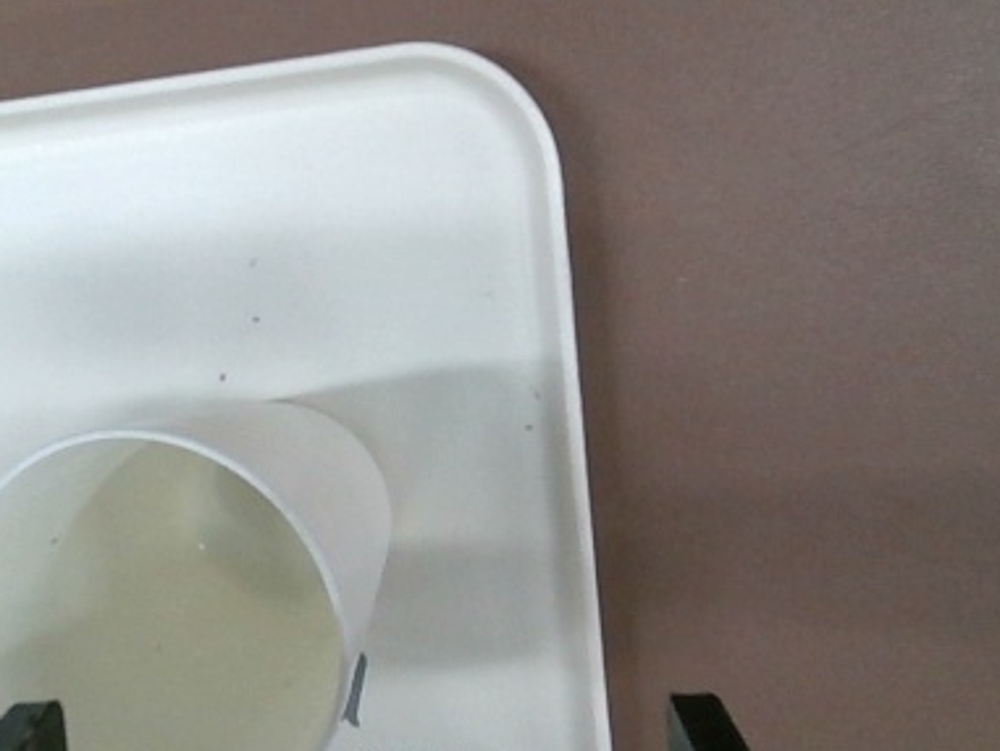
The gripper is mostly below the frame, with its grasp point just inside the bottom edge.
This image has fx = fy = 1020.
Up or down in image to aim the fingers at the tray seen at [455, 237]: up
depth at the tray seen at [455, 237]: 10 in
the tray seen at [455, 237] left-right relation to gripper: right
